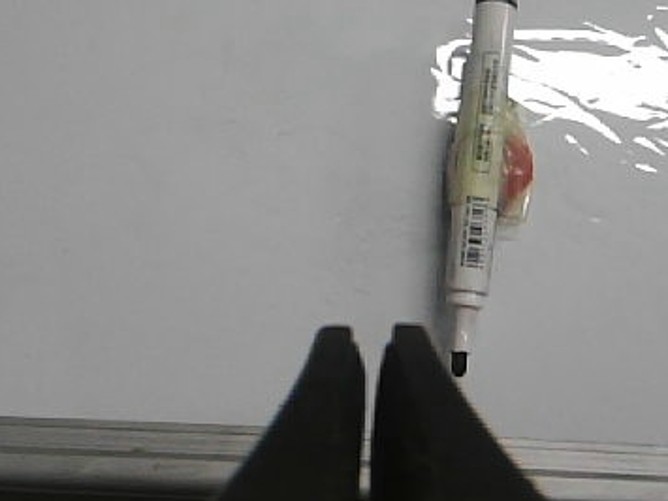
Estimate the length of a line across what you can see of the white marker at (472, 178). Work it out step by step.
Physical span ≈ 1.9 cm
Edge pixels: (447, 177), (502, 181)
Span in the image = √((502 - 447)² + (181 - 177)²) = 55 px
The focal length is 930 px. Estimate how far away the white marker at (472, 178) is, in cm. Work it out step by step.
Depth = focal length × physical span / span in the image = 930 × 1.9 / 55 = 32.1 cm
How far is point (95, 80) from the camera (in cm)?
35.2
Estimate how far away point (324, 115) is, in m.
0.348
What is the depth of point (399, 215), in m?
0.333
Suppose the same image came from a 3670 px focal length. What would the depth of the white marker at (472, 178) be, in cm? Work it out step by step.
Depth = focal length × physical span / span in the image = 3670 × 1.9 / 55 = 126.8 cm
